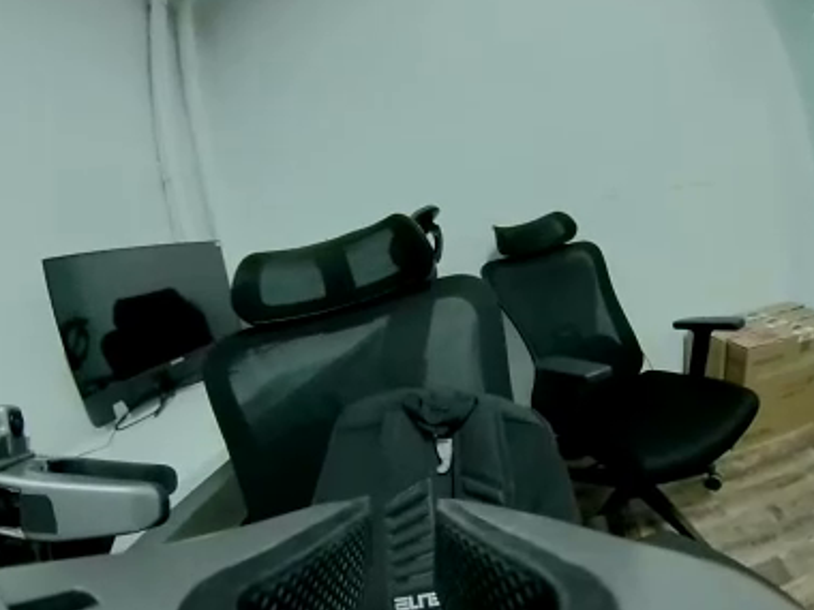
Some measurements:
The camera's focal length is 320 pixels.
the headrest near <388, 257> overall length ... 38.0 cm.
